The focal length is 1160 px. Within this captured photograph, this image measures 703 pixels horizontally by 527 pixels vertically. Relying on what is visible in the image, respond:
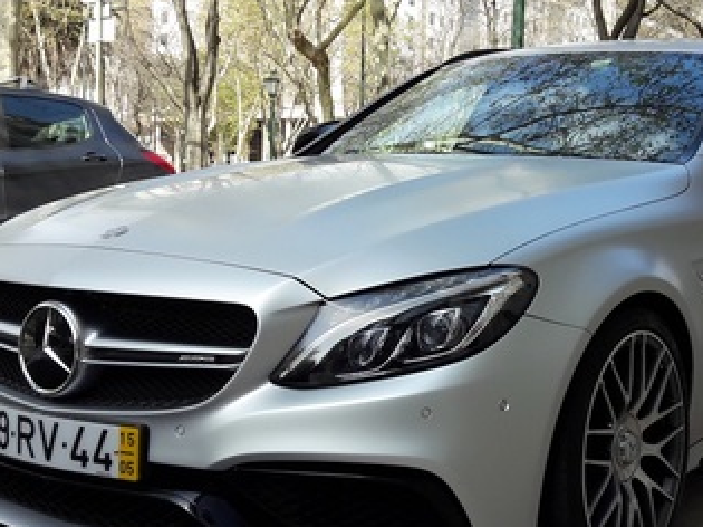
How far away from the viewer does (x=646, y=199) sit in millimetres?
3058

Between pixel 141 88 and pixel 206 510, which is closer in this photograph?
pixel 206 510

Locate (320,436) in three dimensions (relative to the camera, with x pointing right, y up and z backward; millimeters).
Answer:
(-62, -354, -2417)

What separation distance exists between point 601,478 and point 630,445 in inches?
6.4

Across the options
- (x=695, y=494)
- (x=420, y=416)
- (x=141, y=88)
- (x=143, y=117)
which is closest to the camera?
(x=420, y=416)

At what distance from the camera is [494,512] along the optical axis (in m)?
2.51

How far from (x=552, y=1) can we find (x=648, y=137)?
99.9 feet

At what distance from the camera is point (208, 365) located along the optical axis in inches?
100

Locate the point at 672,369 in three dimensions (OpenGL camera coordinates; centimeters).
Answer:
(84, -28, -300)

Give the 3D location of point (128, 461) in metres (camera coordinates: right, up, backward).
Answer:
(-0.48, -0.42, -2.57)

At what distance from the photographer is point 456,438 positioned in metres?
2.43

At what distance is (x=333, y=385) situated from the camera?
2446 mm

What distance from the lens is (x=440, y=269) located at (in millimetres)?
2527

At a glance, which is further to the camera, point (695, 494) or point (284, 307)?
point (695, 494)

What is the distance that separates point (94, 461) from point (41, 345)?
33 cm

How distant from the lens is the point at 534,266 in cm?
260

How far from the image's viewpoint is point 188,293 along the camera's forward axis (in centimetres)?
257

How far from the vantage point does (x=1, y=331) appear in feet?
9.67

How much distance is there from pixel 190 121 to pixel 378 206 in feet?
83.0

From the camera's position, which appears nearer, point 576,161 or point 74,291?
point 74,291

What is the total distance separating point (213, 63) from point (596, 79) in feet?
76.5

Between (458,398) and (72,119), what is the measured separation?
7002 mm

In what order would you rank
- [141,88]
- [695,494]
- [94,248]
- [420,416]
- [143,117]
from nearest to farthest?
[420,416]
[94,248]
[695,494]
[141,88]
[143,117]
